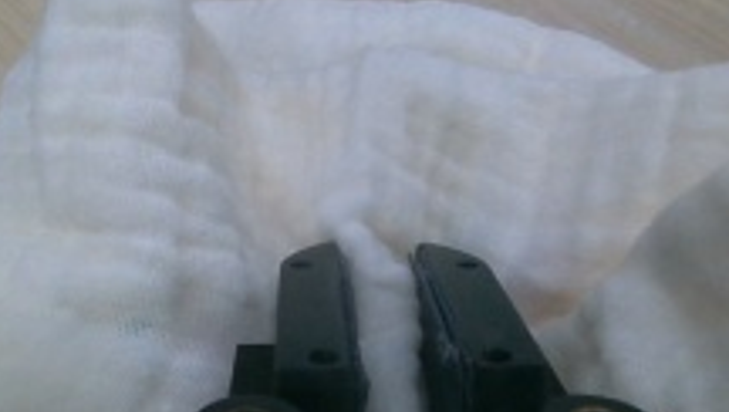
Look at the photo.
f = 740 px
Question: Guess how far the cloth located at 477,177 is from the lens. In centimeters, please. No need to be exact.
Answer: 11 cm or so.

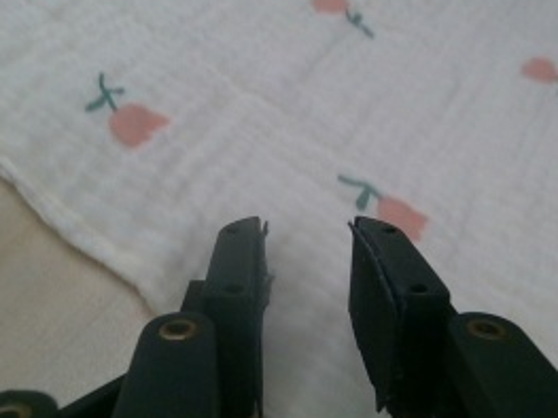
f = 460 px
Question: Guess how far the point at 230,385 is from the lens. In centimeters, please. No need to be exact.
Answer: 7 cm or so.

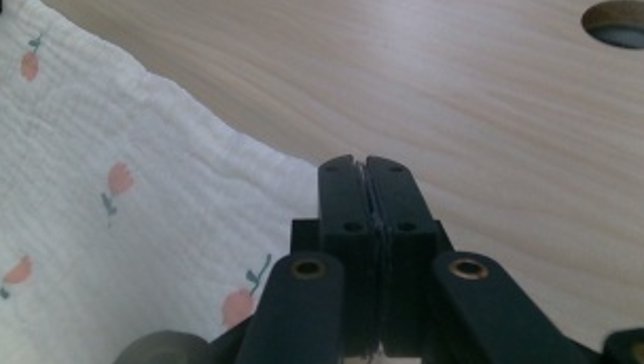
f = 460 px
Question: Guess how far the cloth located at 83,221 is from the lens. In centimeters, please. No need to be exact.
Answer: 21 cm or so.

